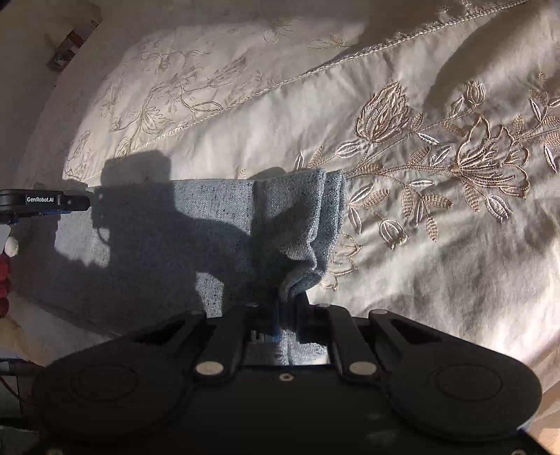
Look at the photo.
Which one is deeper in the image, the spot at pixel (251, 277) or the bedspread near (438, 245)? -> That would be the spot at pixel (251, 277).
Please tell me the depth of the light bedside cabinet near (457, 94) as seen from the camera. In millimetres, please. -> I don't see any light bedside cabinet in this image.
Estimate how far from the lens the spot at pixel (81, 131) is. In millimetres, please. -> The spot at pixel (81, 131) sits about 389mm away.
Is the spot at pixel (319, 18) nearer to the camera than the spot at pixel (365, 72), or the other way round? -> It's the spot at pixel (365, 72).
